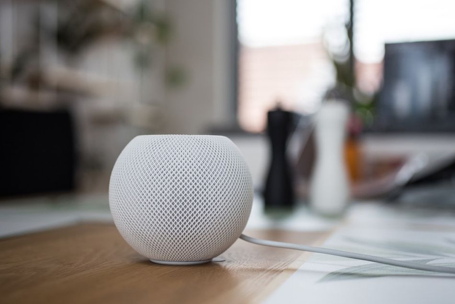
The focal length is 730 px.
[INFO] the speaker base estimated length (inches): 1.9
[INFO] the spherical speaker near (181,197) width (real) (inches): 4.0
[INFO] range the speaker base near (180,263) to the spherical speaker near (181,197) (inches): 2.2
